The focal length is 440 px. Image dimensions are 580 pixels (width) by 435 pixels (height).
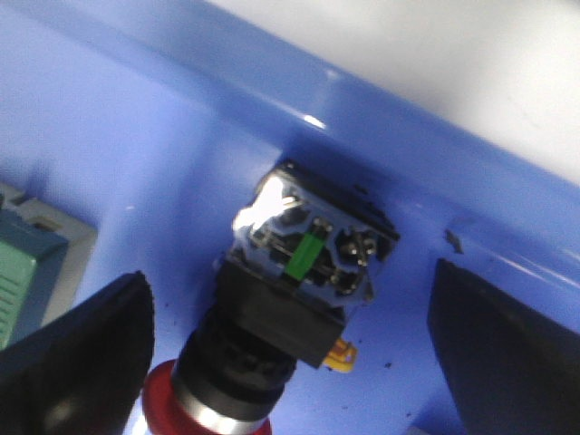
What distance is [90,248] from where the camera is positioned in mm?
139

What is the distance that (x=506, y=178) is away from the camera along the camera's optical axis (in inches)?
3.82

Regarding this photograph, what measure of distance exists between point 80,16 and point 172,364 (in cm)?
9.5

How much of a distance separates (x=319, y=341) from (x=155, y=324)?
0.063m

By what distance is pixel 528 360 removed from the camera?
76 mm

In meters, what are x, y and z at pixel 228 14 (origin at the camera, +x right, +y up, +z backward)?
(-0.013, 0.040, -0.097)

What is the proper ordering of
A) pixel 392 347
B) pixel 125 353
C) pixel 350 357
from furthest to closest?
pixel 392 347, pixel 350 357, pixel 125 353

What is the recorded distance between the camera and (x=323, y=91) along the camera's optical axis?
98 millimetres

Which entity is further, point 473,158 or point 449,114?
point 449,114

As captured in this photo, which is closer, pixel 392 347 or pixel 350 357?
pixel 350 357

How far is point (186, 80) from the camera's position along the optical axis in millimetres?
120

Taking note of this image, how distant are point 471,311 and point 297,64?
0.065 metres

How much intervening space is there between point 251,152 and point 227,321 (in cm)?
4.8

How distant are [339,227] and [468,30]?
0.066 metres

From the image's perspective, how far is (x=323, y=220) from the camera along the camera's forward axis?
10.2 cm

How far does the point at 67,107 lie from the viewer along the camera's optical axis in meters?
0.134

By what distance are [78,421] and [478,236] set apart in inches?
4.12

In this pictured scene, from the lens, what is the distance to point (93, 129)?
0.440 feet

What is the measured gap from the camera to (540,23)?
0.118 meters

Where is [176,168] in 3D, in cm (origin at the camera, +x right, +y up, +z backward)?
(-3.4, 0.9, -13.4)

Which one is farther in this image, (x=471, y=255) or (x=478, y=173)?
(x=471, y=255)

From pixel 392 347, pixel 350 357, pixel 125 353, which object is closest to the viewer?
pixel 125 353

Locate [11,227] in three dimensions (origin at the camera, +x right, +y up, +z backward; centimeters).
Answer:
(-7.3, -0.8, -11.7)
